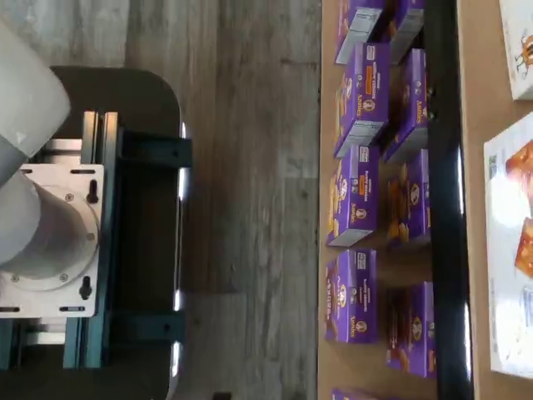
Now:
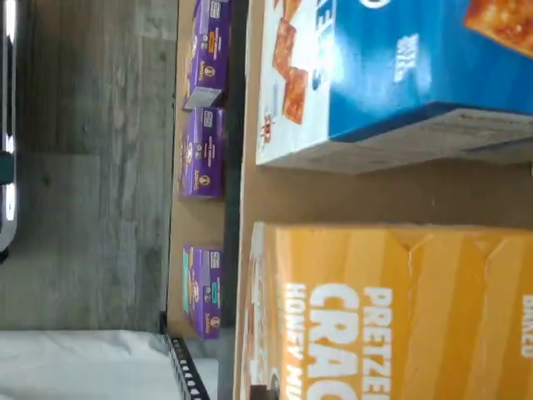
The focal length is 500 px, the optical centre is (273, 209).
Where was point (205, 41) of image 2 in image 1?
[355, 184]
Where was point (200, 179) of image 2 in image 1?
[356, 326]
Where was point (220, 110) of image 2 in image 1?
[373, 251]
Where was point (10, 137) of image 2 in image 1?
[177, 290]
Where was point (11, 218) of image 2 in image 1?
[174, 374]
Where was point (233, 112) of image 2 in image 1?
[444, 297]
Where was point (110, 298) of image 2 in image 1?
out of view
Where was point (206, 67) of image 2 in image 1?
[357, 210]
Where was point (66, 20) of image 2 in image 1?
[217, 169]
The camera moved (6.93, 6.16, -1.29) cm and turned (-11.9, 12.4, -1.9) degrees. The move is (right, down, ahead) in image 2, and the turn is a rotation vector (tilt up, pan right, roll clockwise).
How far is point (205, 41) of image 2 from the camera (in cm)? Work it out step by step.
Same point in image 1: (355, 184)
Lens distortion: small
Without the rotation = (355, 184) rotated by (11.9, -12.4, 1.9) degrees = (249, 79)
Parallax in x = 249 - 205 = 44 px
Pixels from centre = 249 - 273 = -24 px
Depth = (focal length · move right - pixels from centre · move ahead) / parallax = (500 · 6.93 - (-24) · (-1.29)) / 44 = (3465 - 30.96) / 44 = 3434.04 / 44 = 78.0 cm
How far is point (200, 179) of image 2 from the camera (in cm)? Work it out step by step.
Same point in image 1: (356, 326)
Lens distortion: small
Without the rotation = (356, 326) rotated by (11.9, -12.4, 1.9) degrees = (244, 220)
Parallax in x = 244 - 200 = 44 px
Pixels from centre = 244 - 273 = -29 px
Depth = (focal length · move right - pixels from centre · move ahead) / parallax = (500 · 6.93 - (-29) · (-1.29)) / 44 = (3465 - 37.41) / 44 = 3427.59 / 44 = 77.9 cm
